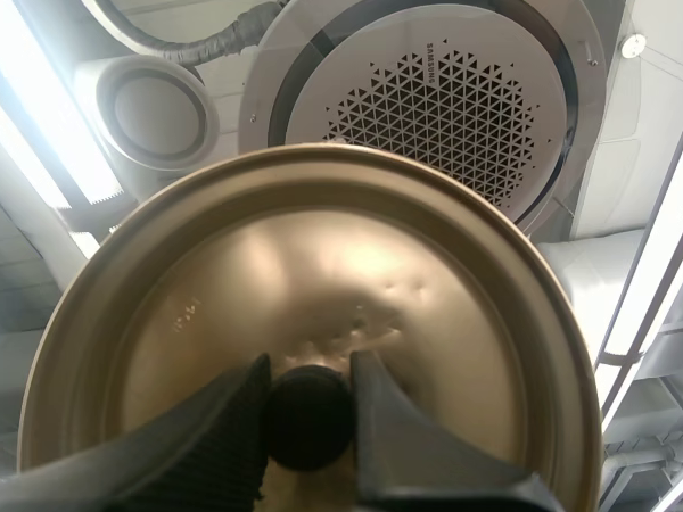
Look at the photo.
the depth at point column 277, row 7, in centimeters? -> That's 105 centimeters.
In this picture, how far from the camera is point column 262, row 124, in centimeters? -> Estimated at 109 centimeters.
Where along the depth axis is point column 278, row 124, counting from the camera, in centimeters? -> 109 centimeters from the camera.
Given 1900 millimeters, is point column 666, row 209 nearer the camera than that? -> Yes
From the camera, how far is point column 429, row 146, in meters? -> Roughly 1.11 meters.
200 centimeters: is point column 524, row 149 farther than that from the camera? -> No
